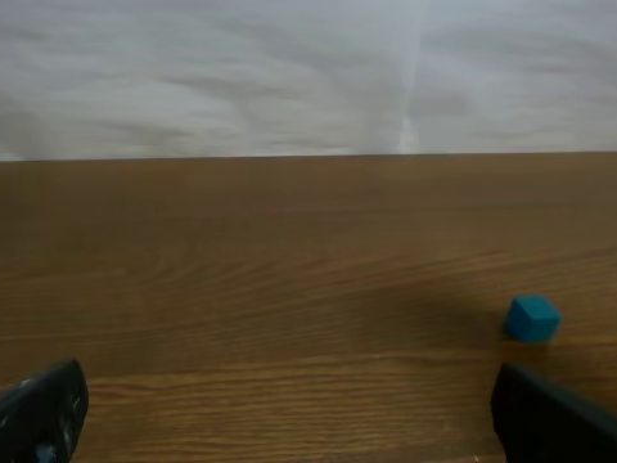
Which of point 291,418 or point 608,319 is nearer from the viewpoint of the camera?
point 291,418

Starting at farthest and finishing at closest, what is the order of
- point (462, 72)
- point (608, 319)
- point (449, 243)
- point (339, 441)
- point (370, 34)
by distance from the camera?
1. point (462, 72)
2. point (370, 34)
3. point (449, 243)
4. point (608, 319)
5. point (339, 441)

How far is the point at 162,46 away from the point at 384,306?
42.5cm

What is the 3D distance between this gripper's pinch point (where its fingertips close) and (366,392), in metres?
0.21

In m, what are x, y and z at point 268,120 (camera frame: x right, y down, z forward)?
(-0.059, -0.160, 0.599)

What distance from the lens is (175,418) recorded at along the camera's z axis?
0.26 m

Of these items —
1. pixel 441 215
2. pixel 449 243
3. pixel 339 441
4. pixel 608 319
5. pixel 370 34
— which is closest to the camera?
pixel 339 441

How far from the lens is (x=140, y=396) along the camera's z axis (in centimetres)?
27.0

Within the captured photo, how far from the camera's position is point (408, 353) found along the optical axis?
0.32 m

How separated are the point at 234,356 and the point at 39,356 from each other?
0.14 m

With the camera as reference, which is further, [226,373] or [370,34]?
[370,34]

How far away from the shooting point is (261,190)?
0.53 m

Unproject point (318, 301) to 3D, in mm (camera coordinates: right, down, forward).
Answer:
(8, 60, 360)

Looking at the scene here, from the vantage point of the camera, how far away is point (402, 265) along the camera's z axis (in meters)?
0.41

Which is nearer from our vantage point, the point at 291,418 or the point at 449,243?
the point at 291,418

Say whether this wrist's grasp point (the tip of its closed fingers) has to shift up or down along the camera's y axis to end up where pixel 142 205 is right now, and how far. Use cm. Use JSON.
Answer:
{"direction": "up", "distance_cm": 6.7}

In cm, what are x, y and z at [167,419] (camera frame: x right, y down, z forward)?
(-8.9, 11.9, 25.8)

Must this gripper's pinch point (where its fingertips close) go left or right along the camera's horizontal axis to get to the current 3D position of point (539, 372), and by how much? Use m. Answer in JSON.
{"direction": "right", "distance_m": 0.172}

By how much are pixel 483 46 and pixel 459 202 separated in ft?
0.79

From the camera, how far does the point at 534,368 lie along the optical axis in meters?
0.31

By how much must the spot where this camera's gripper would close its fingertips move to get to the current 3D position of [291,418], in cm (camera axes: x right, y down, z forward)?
(-0.7, 8.4, 16.9)

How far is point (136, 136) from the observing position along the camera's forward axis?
57.7 cm

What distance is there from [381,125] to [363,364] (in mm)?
421

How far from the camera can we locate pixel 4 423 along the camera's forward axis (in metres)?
0.07

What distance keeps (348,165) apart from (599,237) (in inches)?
12.39

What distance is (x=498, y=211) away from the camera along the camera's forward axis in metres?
0.52

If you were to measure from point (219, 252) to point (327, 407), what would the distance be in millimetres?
194
